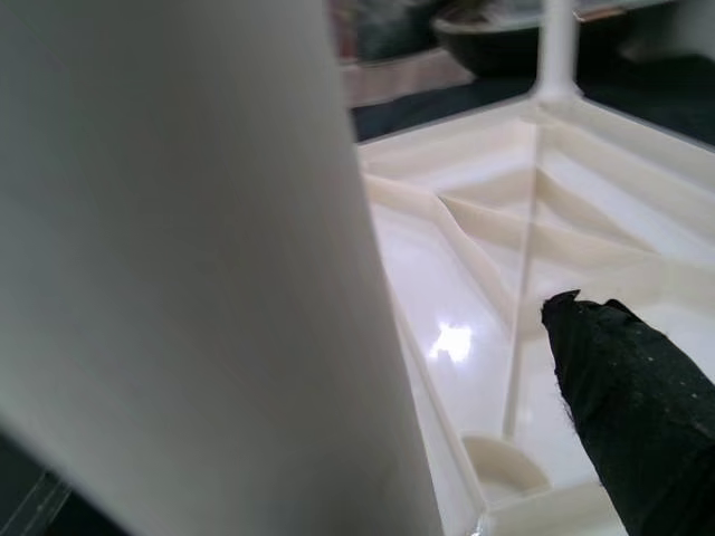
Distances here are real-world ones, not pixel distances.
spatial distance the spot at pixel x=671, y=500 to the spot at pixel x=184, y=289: 3 inches.
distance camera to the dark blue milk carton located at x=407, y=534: No dark blue milk carton in view.
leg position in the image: x=190, y=257
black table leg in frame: False.
